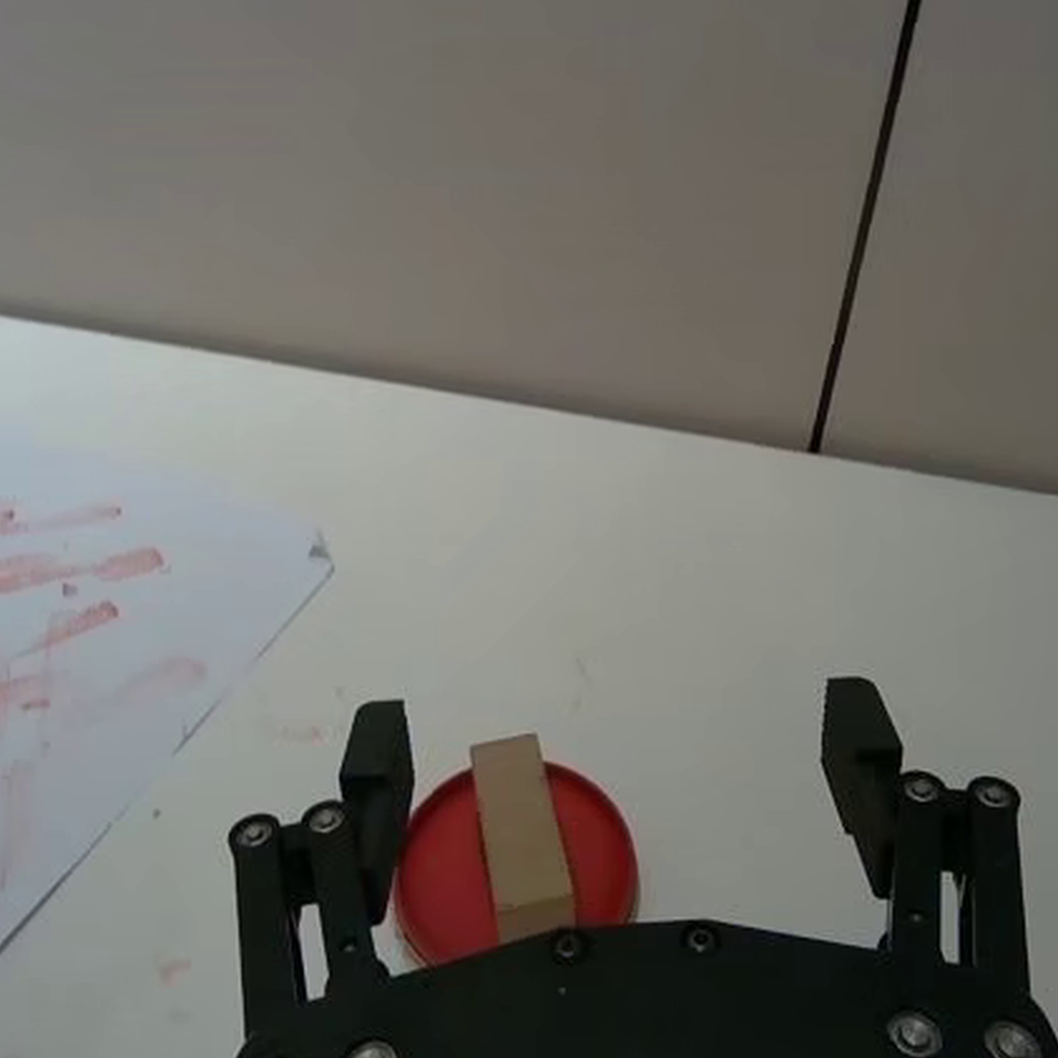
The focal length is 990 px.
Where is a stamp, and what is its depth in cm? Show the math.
Position in the image: (516, 830)
Endpoints: (483, 845), (559, 829)
Apparent size = √((559 - 483)² + (845 - 829)²) = 78 px
True size ≈ 1.9 cm
Distance from the camera = focal length × true size / apparent size = 990 × 1.9 / 78 = 24.1 cm
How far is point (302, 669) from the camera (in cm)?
32.8
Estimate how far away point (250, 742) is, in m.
0.306
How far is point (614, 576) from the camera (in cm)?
37.2
